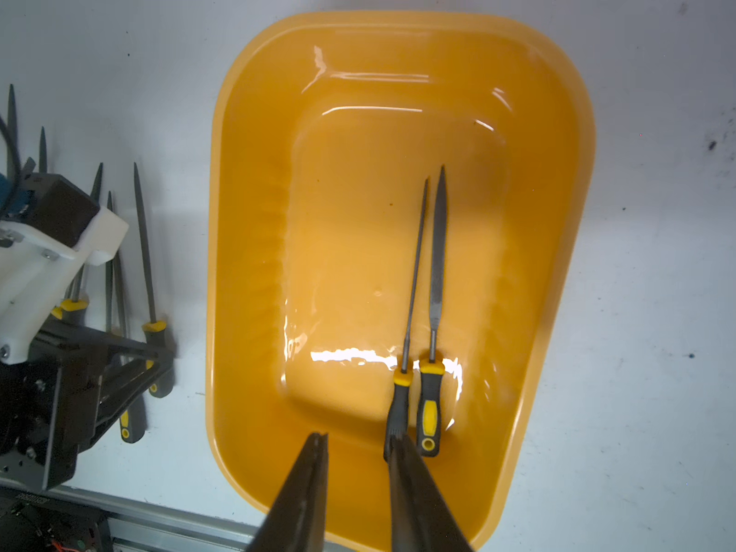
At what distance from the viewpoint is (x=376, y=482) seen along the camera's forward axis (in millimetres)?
204

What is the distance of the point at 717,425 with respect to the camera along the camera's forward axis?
0.195 m

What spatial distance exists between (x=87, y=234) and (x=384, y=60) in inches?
7.28

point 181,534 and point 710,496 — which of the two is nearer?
point 710,496

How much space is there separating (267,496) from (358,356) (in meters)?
0.096

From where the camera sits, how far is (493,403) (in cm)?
18.1

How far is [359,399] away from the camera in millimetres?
228

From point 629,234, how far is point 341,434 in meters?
0.217

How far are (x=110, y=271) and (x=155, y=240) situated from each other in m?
0.054

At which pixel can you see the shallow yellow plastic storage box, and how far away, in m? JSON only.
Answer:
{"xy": [219, 239], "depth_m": 0.163}

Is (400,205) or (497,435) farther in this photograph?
(400,205)

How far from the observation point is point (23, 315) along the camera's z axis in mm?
145

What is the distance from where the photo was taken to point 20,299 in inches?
5.81

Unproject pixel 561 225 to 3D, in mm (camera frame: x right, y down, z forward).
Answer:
(83, -20, 139)

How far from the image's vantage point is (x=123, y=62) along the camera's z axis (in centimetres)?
21.7

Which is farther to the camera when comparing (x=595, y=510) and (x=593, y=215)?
(x=595, y=510)

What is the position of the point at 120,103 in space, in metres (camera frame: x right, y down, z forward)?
(-0.188, -0.122, 0.223)

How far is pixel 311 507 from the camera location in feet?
0.227
